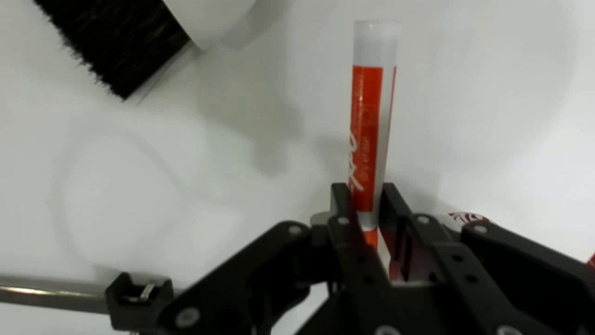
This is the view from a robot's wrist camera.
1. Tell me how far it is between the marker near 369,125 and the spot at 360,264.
6.5 centimetres.
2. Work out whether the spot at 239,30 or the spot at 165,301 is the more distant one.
The spot at 165,301.
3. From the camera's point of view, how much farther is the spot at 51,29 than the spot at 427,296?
10.2 centimetres.
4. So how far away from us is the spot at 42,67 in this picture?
20.2 centimetres.
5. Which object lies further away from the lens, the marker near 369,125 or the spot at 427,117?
The spot at 427,117.
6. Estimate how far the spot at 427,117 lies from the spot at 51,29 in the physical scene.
22.4 centimetres.
